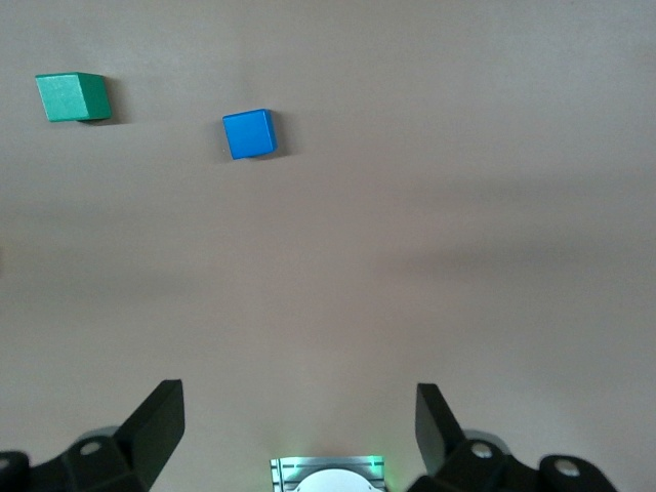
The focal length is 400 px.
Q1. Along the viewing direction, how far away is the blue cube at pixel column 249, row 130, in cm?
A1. Roughly 45.3cm from the viewpoint.

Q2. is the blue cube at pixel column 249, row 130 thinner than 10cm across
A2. yes

